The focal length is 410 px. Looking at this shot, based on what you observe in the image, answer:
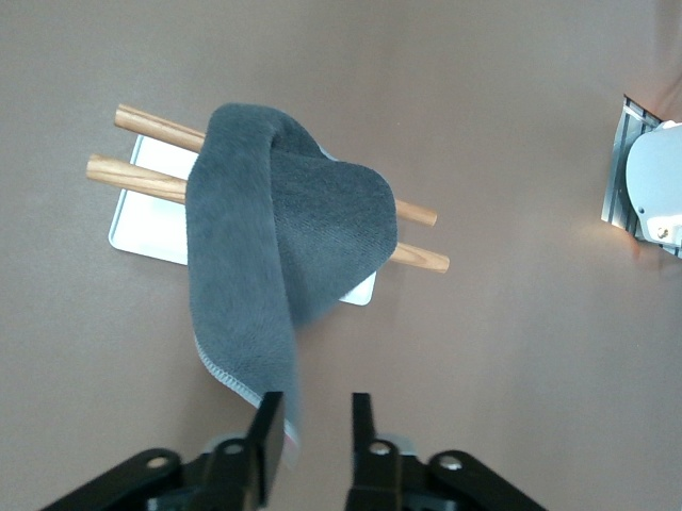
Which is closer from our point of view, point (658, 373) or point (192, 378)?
point (192, 378)

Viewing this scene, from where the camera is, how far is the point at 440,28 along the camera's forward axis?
47.8 centimetres

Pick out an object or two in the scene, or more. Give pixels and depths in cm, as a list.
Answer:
- rods (145, 119): 24.1 cm
- towel (288, 234): 24.5 cm

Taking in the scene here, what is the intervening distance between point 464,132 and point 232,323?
15.59 inches

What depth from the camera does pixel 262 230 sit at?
215mm

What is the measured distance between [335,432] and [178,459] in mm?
313

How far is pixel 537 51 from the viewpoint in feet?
1.760

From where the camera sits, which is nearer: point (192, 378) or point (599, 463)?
point (192, 378)

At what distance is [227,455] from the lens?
0.374ft

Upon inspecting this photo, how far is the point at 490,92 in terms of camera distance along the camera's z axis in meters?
0.501

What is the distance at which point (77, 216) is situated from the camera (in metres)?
0.329

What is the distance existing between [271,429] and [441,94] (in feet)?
1.446

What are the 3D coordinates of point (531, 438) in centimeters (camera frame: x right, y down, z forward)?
(22.6, 21.5, 49.6)

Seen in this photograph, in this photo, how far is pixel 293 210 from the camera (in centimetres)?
24.1

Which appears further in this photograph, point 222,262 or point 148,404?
point 148,404

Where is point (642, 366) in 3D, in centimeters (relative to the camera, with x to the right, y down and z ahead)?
(42.2, 15.1, 58.0)

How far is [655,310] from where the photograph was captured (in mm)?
600

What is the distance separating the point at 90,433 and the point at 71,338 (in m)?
0.077
